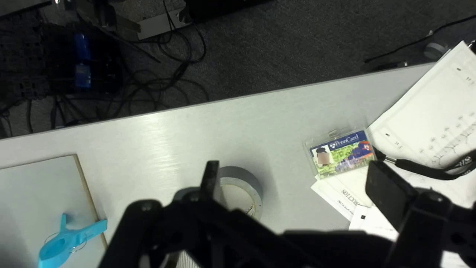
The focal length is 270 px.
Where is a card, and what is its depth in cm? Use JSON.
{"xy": [342, 152], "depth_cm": 41.5}
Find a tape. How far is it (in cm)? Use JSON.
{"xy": [254, 182], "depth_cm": 43.0}
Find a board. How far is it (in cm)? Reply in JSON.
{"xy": [37, 193], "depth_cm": 48.5}
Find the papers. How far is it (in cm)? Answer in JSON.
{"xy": [443, 108], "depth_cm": 40.1}
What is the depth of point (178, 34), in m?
1.112
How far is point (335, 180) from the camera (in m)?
0.436
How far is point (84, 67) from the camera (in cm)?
102.0
